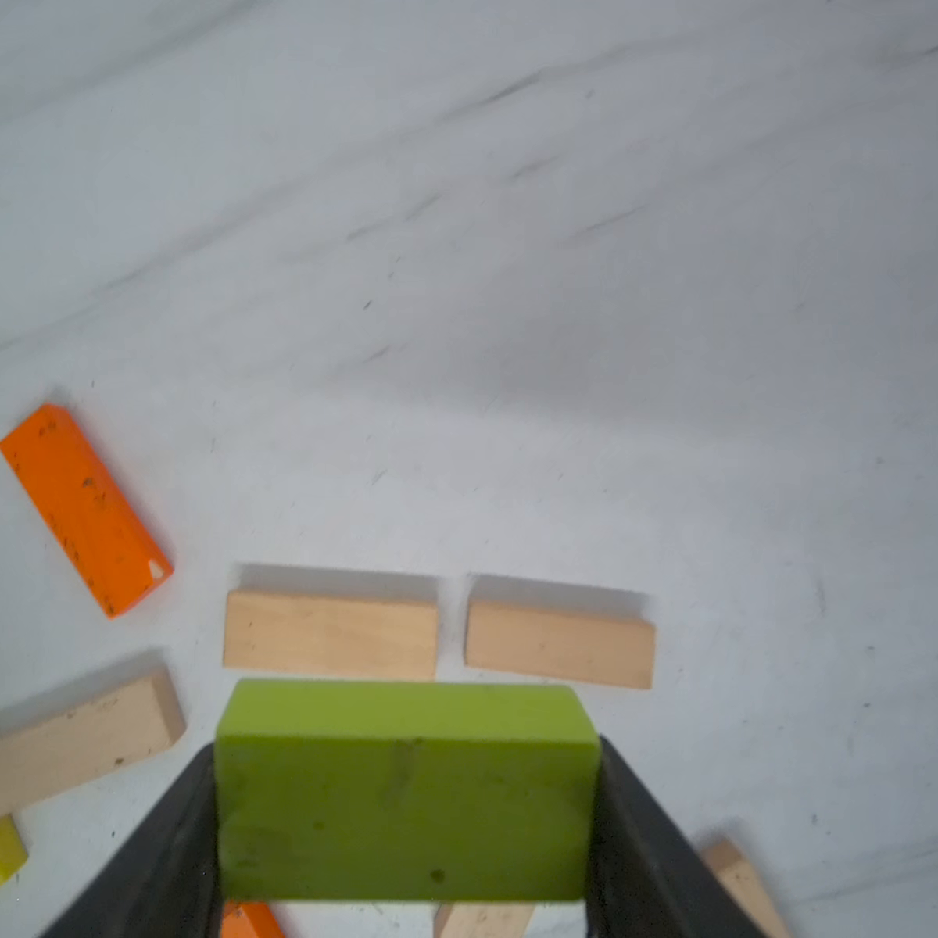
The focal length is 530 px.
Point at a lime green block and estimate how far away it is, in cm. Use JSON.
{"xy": [396, 793], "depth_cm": 8.0}
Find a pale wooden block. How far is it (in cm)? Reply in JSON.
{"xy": [120, 728], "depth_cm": 21.9}
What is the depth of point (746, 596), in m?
0.221
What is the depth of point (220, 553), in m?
0.235
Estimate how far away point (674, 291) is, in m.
0.228
